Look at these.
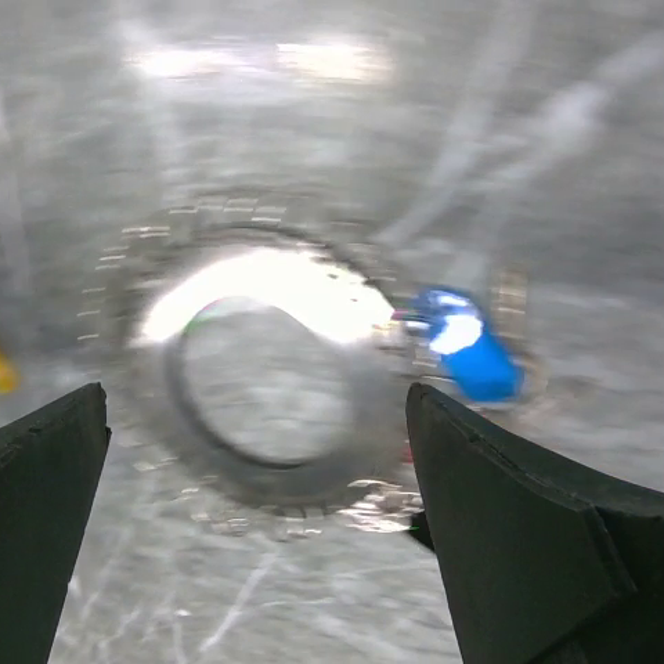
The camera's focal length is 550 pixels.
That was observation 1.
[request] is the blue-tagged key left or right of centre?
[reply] Right.
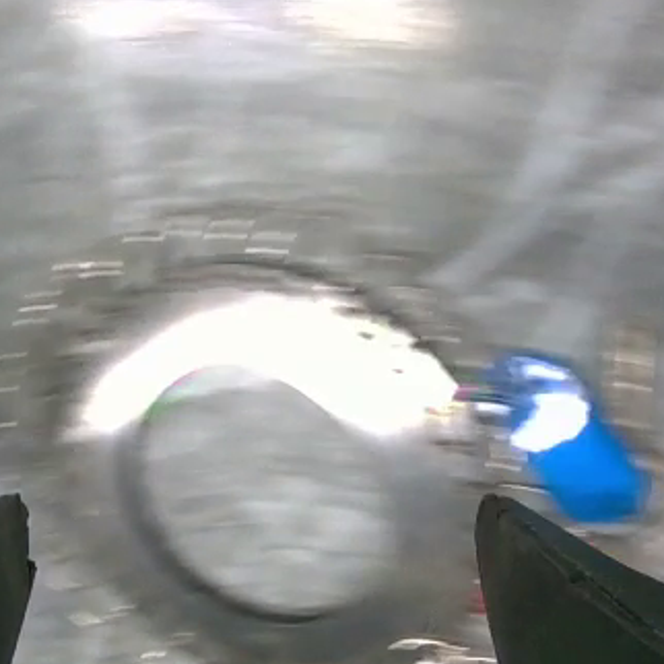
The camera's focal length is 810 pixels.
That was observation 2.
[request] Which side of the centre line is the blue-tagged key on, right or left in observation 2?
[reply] Right.
